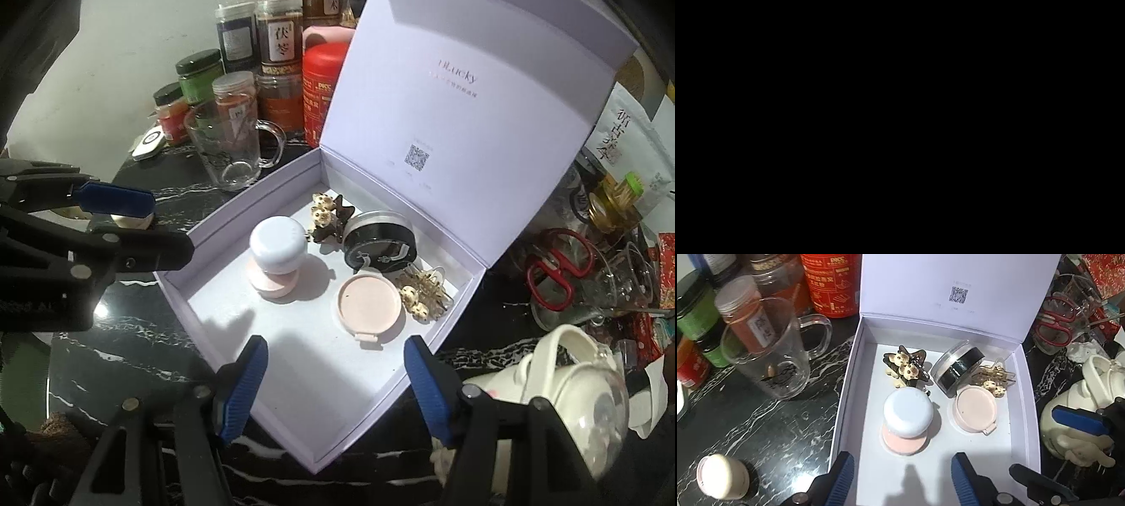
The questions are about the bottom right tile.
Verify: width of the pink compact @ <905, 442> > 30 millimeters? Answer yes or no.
Yes
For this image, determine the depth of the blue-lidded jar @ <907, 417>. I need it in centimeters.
It's about 19.1 centimeters away.
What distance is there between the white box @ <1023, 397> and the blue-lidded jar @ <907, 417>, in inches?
About 5.9 inches, straight-line.
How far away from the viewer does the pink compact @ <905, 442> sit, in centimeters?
That's 21.5 centimeters.
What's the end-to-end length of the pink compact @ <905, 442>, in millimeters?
close to 67 millimeters
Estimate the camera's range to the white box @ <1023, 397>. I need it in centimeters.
Around 23.8 centimeters.
